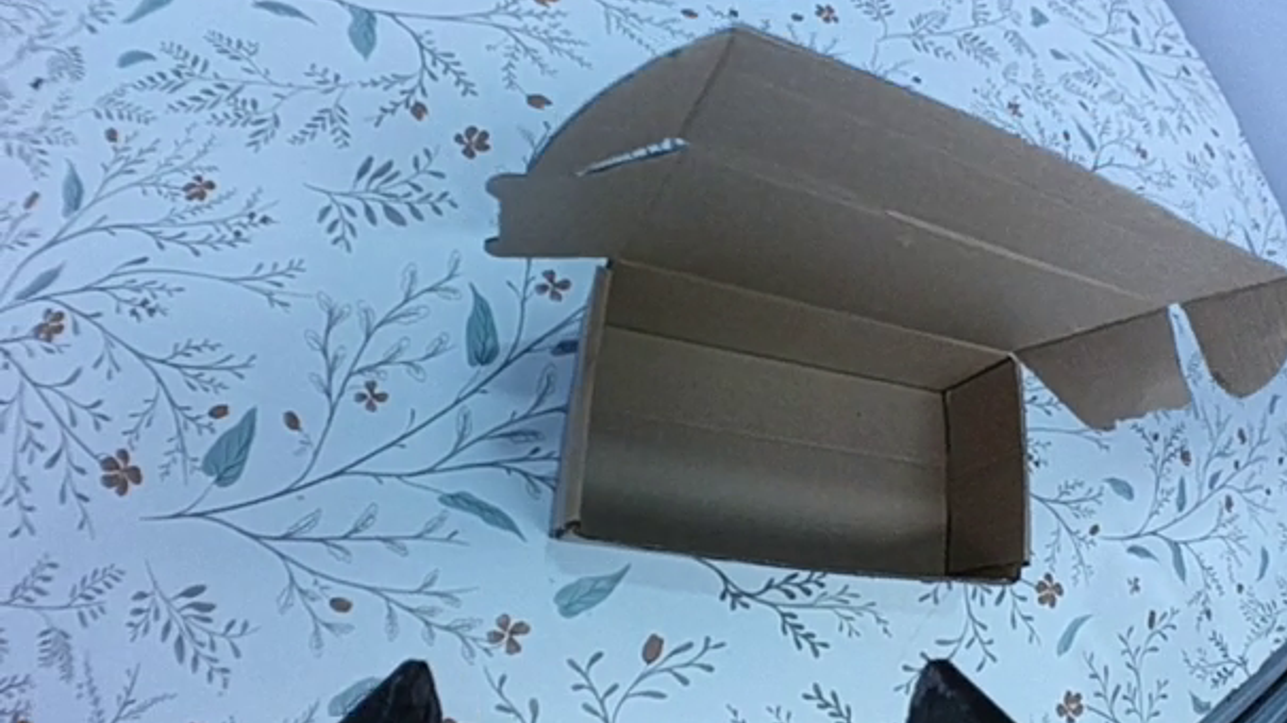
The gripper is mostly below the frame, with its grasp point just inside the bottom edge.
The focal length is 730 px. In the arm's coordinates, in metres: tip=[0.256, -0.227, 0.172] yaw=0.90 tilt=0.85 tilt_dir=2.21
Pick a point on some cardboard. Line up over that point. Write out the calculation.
Cardboard: pixel (839, 256)
Where the gripper would land: (541, 642)
Gap right in the picture: about 0.073 m
Gap up in the picture: about 0.118 m
Picture right, in the arm's axes = (cos(yaw), sin(yaw)) = (cos(0.90), sin(0.90)) = (0.622, 0.783)
Picture up, in the arm's axes = (-sin(yaw), cos(yaw)) = (-0.783, 0.622)
Move = gap right * picture right + gap up * picture up = 0.073 * (0.622, 0.783) + 0.118 * (-0.783, 0.622) = (-0.047, 0.131) m
New position = tip + move = (0.256, -0.227) + (-0.047, 0.131) = (0.209, -0.096) m
Length of the move = sqrt((-0.047)^2 + 0.131^2) = 0.139 m
Already lined up (within 0.02 m)? 0.139 >= 0.02, so no
